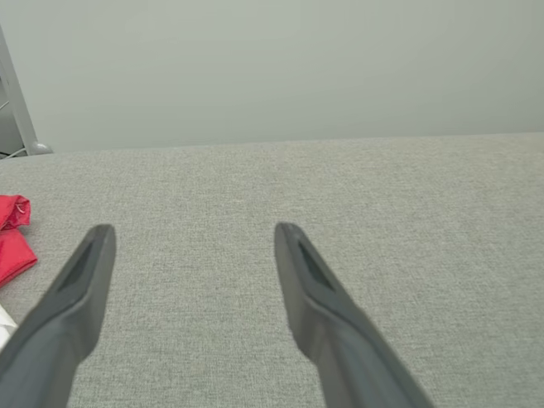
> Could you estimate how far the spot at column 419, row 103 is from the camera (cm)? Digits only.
71.0
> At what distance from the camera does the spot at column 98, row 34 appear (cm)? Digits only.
57.0
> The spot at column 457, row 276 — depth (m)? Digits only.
0.304
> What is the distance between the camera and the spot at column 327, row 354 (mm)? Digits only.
77
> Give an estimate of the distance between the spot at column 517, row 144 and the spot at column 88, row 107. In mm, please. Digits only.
591
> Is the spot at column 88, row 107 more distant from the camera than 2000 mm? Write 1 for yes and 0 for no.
0
